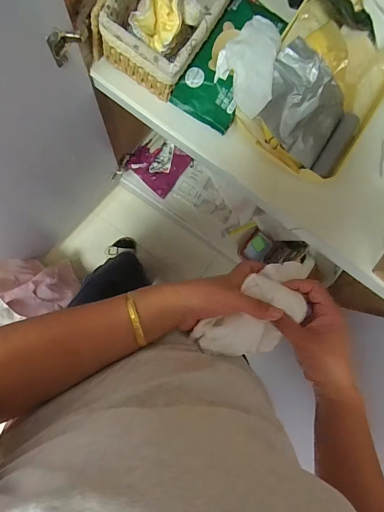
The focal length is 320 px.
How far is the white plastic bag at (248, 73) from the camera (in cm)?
46.0
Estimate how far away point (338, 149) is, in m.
0.509
